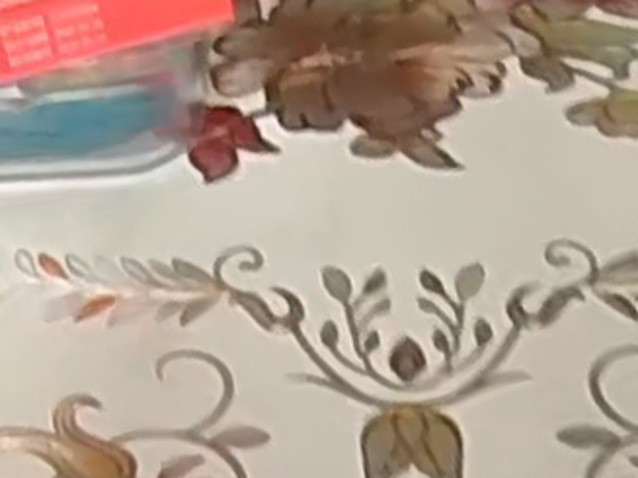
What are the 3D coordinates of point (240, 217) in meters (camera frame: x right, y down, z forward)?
(-0.025, -0.007, 0.428)

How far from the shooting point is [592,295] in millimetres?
400

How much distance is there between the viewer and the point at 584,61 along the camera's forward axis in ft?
1.56

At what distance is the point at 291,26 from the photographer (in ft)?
1.63

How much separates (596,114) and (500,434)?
0.447 feet

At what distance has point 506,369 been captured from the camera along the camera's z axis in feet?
1.25

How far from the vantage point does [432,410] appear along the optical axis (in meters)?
0.37

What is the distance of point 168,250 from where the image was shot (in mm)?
418

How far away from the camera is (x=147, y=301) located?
15.90 inches

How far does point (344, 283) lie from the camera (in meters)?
0.41

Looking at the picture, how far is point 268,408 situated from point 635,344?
0.10 meters

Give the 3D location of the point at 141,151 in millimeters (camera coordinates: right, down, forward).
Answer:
(-59, -29, 448)

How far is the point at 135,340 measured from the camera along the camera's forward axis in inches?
15.50

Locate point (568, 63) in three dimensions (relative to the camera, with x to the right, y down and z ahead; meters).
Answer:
(0.085, -0.061, 0.475)
